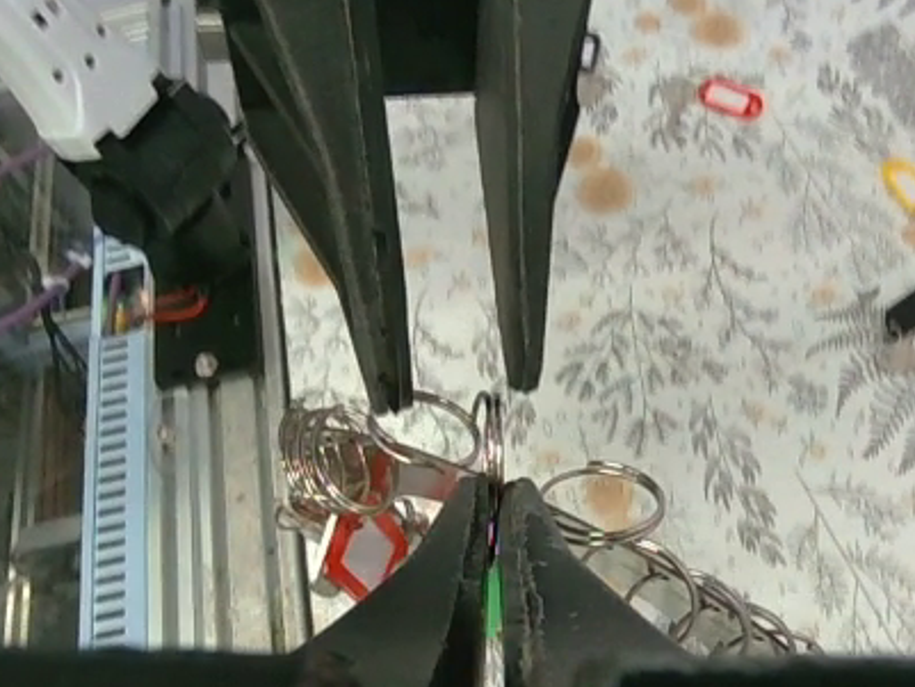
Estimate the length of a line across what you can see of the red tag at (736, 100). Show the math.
Actual span ≈ 4.7 cm
Edges: (702, 89), (762, 109)
Span in pixels = sqrt((762 - 702)^2 + (109 - 89)^2) = 63 px
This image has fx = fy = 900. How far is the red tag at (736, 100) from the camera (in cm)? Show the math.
Depth = focal length * actual span / span in pixels = 900 * 4.7 / 63 = 67.1 cm
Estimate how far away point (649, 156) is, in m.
0.635
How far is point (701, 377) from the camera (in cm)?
54.8
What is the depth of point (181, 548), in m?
0.526
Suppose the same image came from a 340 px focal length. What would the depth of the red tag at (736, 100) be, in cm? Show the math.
Depth = focal length * actual span / span in pixels = 340 * 4.7 / 63 = 25.4 cm
